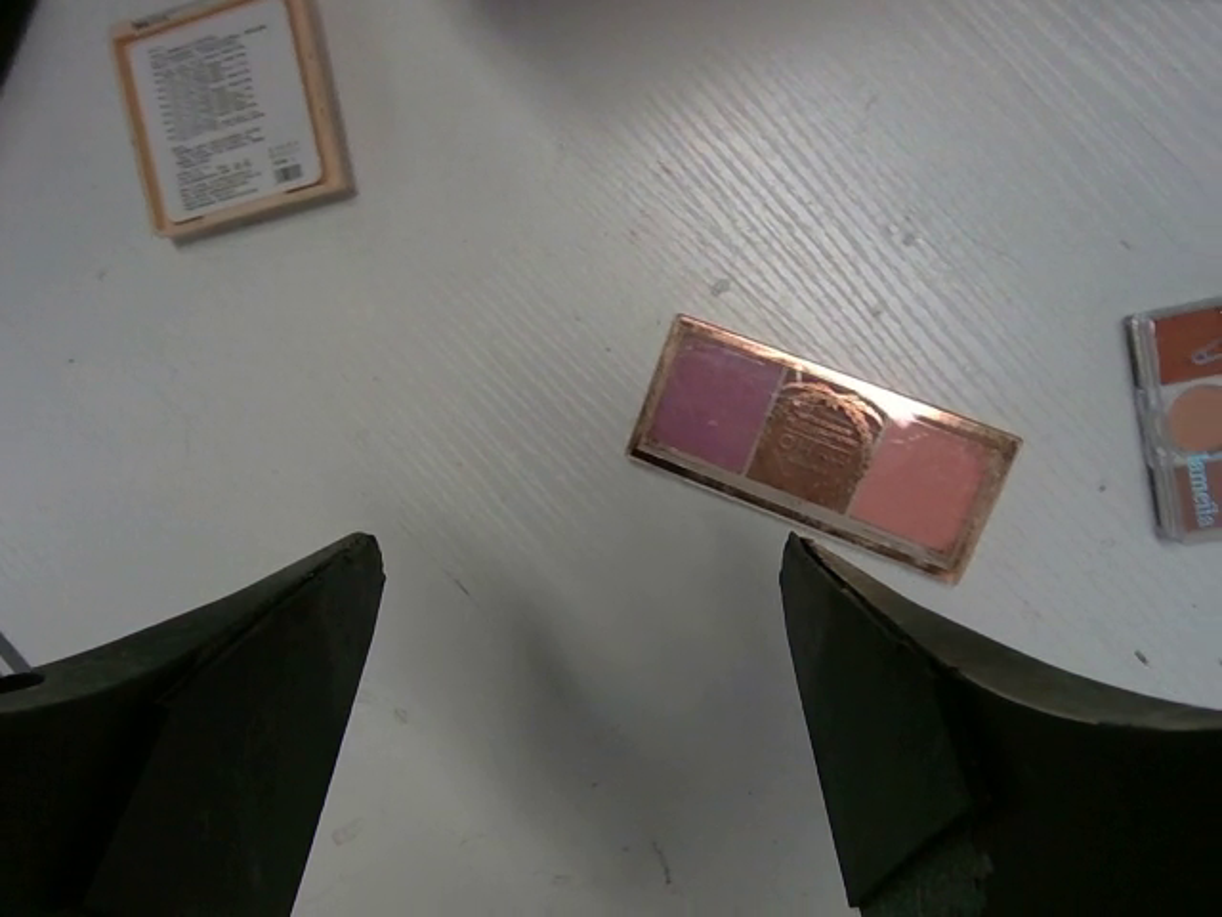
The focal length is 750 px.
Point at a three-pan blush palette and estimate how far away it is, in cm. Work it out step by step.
Location: (823, 442)
Opposite edges: (654, 382), (989, 511)
Size in the image = √((989 - 654)² + (511 - 382)²) = 359 px
Real size ≈ 10.6 cm
Distance from the camera = focal length · real size / size in the image = 750 · 10.6 / 359 = 22.1 cm
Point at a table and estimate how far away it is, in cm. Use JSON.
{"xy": [478, 381], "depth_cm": 24.5}
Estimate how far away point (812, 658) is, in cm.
12.9
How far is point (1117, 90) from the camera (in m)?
0.204
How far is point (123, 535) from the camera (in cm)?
27.5
